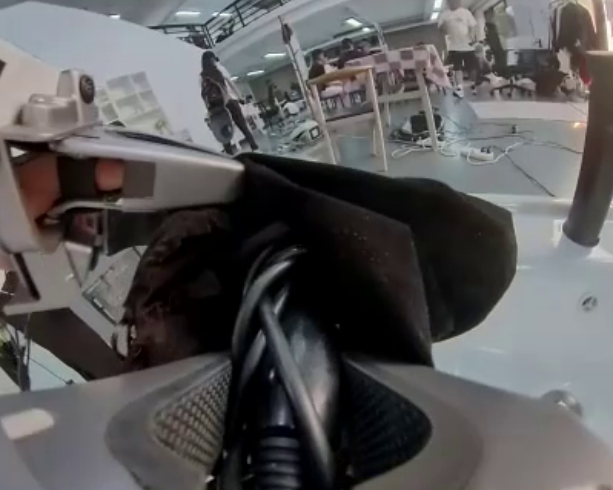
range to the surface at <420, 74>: 1.23 m
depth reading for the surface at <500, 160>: 1.21 m
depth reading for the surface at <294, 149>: 2.77 m
